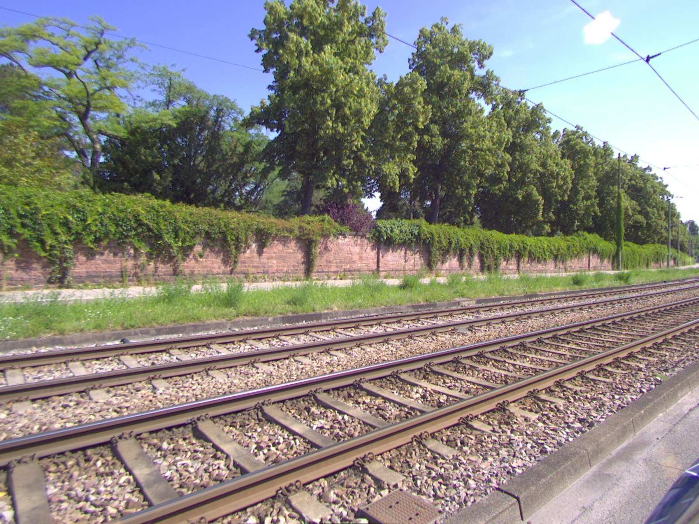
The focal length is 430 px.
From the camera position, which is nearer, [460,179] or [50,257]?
[50,257]

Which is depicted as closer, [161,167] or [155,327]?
[155,327]

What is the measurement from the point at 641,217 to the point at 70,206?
193 ft

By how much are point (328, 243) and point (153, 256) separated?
7.39 metres

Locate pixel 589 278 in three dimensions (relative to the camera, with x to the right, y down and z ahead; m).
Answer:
(12.78, 0.87, 23.02)

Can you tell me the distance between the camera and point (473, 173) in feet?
106

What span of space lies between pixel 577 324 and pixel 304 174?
46.5ft

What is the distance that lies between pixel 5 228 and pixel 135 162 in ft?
41.4

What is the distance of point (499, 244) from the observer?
93.8 ft

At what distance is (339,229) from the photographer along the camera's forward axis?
19324mm

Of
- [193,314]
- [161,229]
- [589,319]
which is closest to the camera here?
[193,314]

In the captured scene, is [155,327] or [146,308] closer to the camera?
[155,327]

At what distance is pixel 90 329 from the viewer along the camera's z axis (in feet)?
22.6

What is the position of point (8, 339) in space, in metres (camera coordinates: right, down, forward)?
(-4.86, 1.07, 6.21)

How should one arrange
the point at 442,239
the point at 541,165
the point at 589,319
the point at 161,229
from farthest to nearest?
1. the point at 541,165
2. the point at 442,239
3. the point at 161,229
4. the point at 589,319

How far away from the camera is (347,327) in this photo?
8.97 m

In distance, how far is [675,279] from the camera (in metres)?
29.6

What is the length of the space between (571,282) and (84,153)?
26478 millimetres

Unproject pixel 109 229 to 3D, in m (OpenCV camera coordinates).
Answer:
(-7.12, -0.92, 12.88)

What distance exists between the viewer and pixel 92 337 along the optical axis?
22.2 ft

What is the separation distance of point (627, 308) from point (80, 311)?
1407 centimetres

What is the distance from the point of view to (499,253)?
2896cm

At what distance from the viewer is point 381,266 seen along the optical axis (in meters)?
21.4
